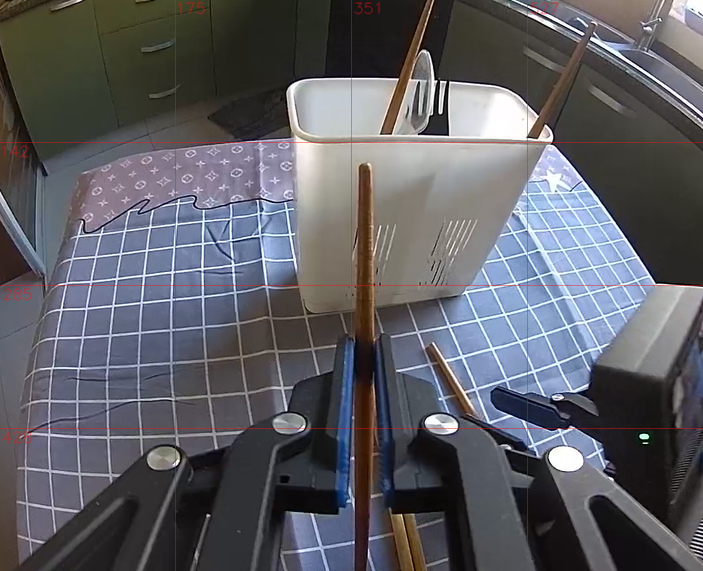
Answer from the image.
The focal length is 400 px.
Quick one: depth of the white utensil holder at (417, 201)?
21.1 cm
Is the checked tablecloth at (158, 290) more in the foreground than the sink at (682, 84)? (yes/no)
yes
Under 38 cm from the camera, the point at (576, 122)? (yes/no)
no
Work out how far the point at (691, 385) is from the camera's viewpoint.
10.4 cm
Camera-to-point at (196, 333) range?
27.8 cm
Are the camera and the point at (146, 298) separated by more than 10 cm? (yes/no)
yes
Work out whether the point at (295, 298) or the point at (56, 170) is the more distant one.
the point at (56, 170)
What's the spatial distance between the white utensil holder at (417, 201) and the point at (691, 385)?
16.3 cm
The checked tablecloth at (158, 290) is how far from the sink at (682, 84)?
124.4 cm
